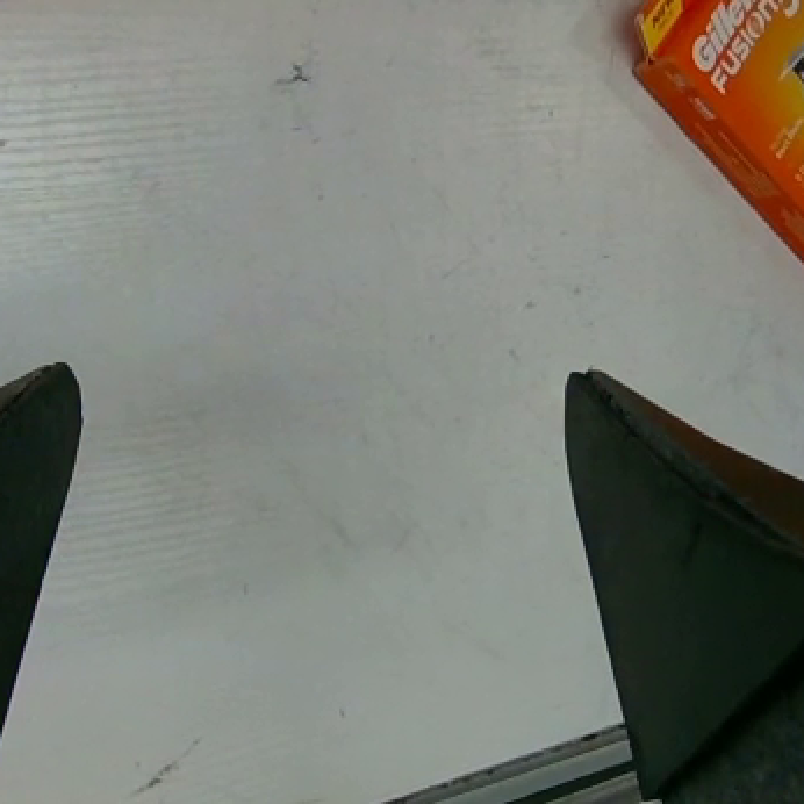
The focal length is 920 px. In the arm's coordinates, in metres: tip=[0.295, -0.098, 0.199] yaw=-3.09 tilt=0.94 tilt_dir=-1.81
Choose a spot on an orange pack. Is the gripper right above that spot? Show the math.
Orange pack: at (774, 59)
Spot straight below the gripper: (155, 325)
Error right in the image: about 0.256 m
Error up in the image: about 0.113 m
Image right, in the arm's axes = (cos(yaw), sin(yaw)) = (cos(-3.09), sin(-3.09)) = (-0.999, -0.052)
Image up, in the arm's axes = (-sin(yaw), cos(yaw)) = (0.052, -0.999)
Move = error right * image right + error up * image up = 0.256 * (-0.999, -0.052) + 0.113 * (0.052, -0.999) = (-0.250, -0.126) m
New position = tip + move = (0.295, -0.098) + (-0.250, -0.126) = (0.045, -0.224) m
Distance to move = sqrt((-0.250)^2 + (-0.126)^2) = 0.280 m
Lined up (within 0.02 m)? 0.280 >= 0.02, so no
